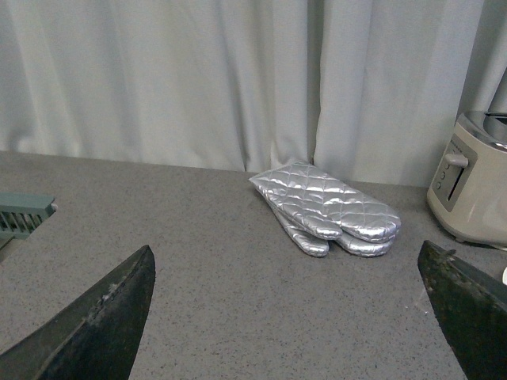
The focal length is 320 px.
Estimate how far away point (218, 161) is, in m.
0.722
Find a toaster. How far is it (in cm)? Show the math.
Pixel: (467, 191)
Opposite edges: (466, 112), (466, 241)
Apparent size = 241 - 112 = 129 px
Physical size: about 21.5 cm
Distance from the camera = focal length * physical size / apparent size = 320 * 21.5 / 129 = 53.3 cm
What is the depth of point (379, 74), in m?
0.578
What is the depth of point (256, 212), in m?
0.596
